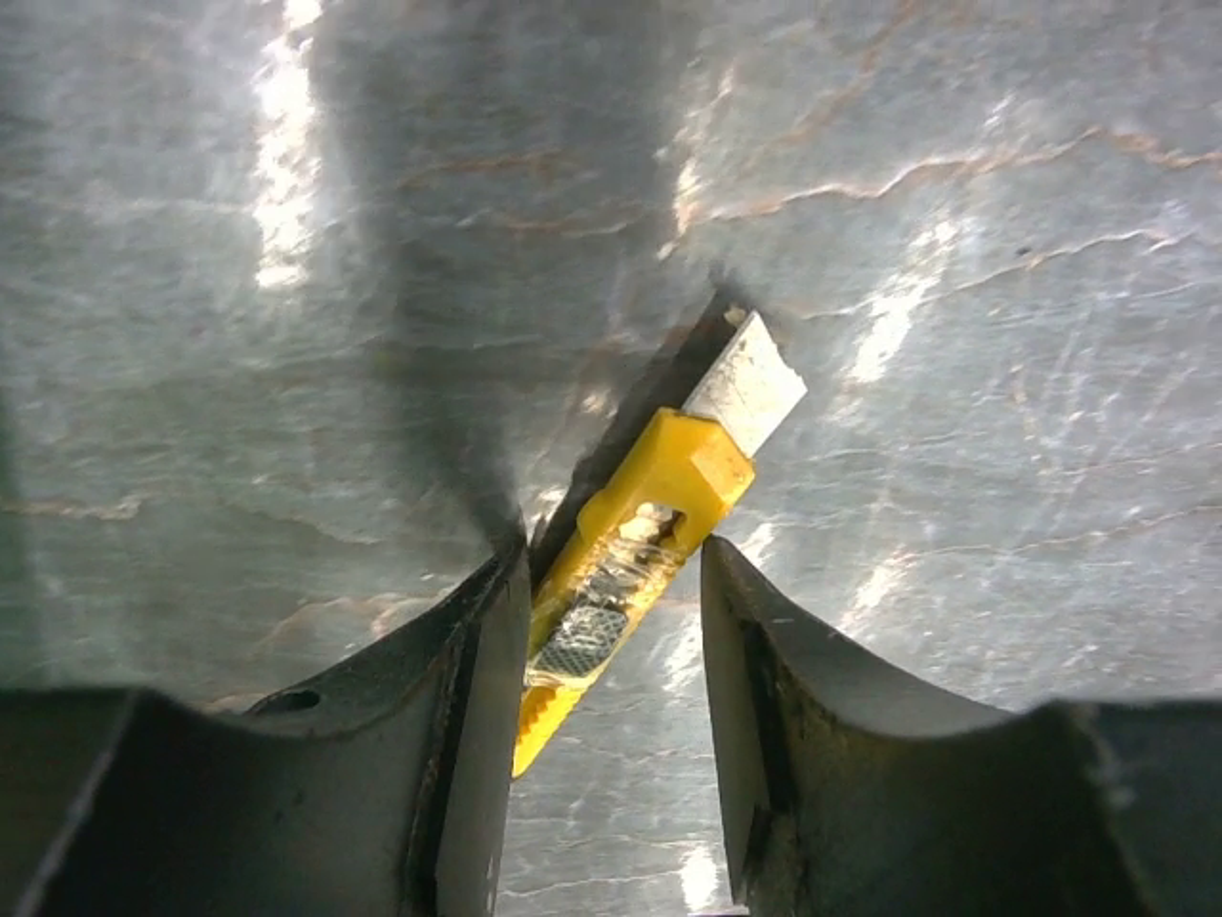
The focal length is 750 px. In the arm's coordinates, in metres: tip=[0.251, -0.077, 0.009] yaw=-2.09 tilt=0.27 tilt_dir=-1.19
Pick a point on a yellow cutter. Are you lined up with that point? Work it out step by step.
Yellow cutter: at (690, 469)
Spot straight below the gripper: (610, 558)
Error right in the picture: about 0.012 m
Error up in the picture: about 0.027 m
Picture right, in the arm's axes = (cos(yaw), sin(yaw)) = (cos(-2.09), sin(-2.09)) = (-0.496, -0.868)
Picture up, in the arm's axes = (-sin(yaw), cos(yaw)) = (0.868, -0.496)
Move = error right * picture right + error up * picture up = 0.012 * (-0.496, -0.868) + 0.027 * (0.868, -0.496) = (0.017, -0.024) m
Goal = tip + move = (0.251, -0.077) + (0.017, -0.024) = (0.268, -0.101) m
Distance to move = sqrt(0.017^2 + (-0.024)^2) = 0.029 m
Lined up (within 0.02 m)? 0.029 >= 0.02, so no
